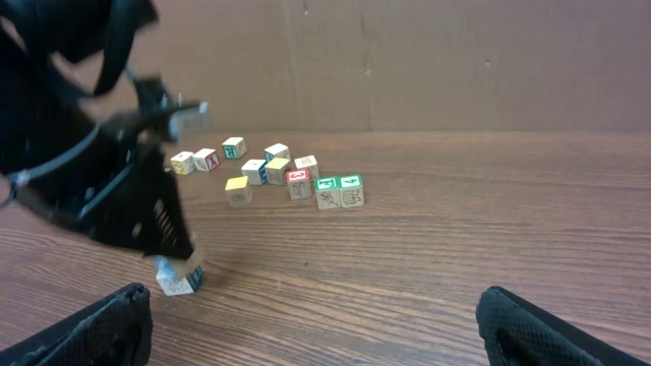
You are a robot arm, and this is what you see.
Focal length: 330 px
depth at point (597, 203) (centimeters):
36.8
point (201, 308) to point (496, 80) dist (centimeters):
53.1
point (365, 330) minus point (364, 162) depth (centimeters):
-25.7
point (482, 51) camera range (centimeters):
51.2
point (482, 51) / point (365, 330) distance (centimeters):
45.7
